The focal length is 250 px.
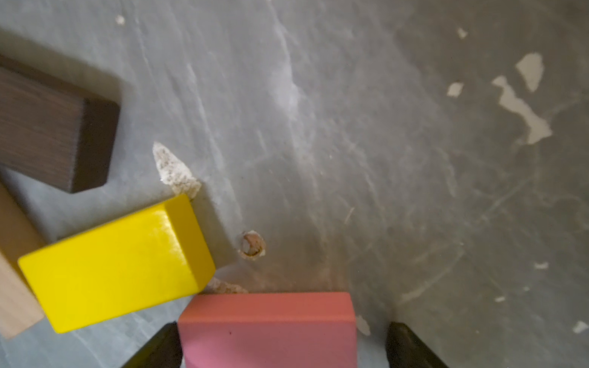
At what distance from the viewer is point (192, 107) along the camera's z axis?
0.276ft

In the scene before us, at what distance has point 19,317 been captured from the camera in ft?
0.287

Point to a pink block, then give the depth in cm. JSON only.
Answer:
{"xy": [270, 342], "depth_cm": 8.4}

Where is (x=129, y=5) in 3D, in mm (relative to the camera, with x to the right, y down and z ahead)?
(-52, -52, 79)

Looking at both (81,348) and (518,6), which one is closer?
(518,6)

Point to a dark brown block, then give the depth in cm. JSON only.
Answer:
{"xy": [8, 113], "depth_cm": 7.2}

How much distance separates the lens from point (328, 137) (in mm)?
85

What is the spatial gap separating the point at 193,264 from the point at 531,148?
0.366 ft

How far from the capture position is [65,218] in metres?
0.094

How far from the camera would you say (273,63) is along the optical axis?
8.1 cm

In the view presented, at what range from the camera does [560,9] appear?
77 millimetres

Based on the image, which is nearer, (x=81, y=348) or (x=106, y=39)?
(x=106, y=39)

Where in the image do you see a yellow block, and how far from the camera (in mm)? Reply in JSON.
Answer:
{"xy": [117, 266], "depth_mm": 80}

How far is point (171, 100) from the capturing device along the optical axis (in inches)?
3.30

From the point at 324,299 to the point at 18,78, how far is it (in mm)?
115

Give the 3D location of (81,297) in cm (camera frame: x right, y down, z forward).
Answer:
(-7.4, 3.7, 8.3)

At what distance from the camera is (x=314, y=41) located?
80 millimetres

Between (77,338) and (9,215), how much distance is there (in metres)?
0.055

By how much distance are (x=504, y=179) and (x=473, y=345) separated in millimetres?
58
